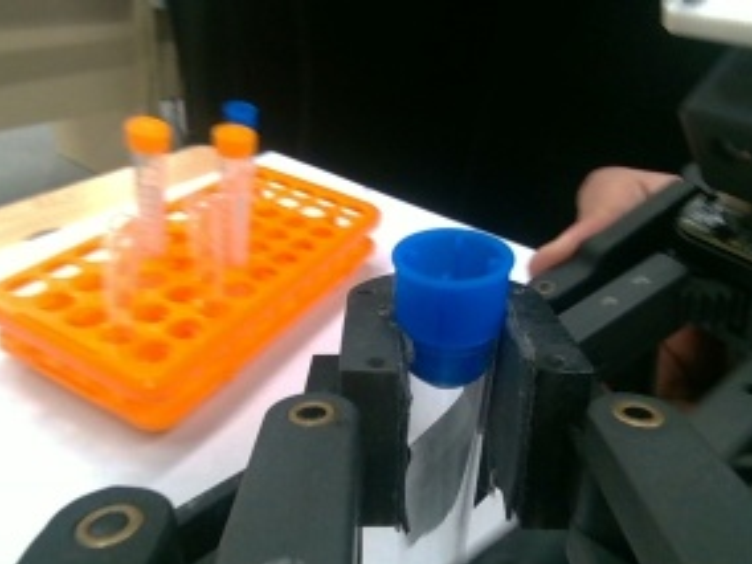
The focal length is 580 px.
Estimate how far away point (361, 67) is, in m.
1.226
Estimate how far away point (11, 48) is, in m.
1.394
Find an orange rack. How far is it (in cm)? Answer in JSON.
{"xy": [144, 369], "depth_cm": 26.9}
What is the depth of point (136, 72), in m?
1.681
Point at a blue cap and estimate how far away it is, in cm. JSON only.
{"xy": [440, 311], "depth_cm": 8.6}
